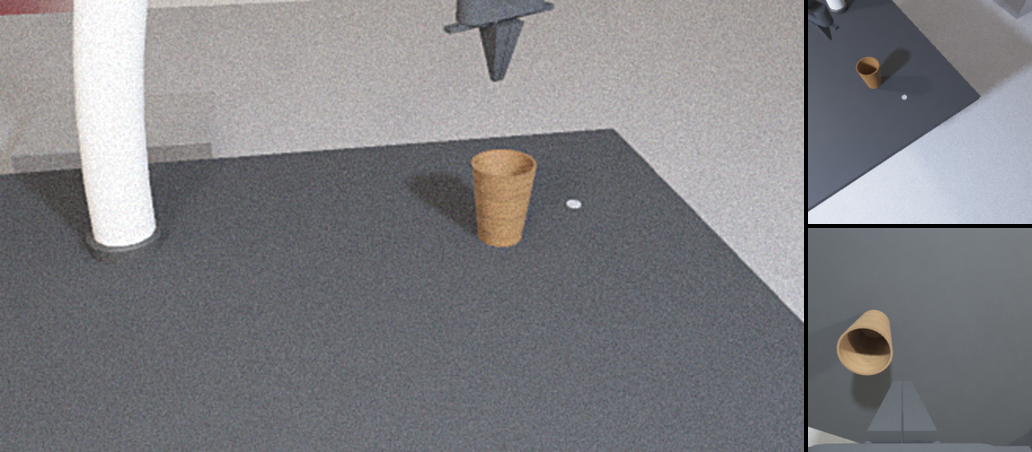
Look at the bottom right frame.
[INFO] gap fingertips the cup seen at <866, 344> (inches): 9
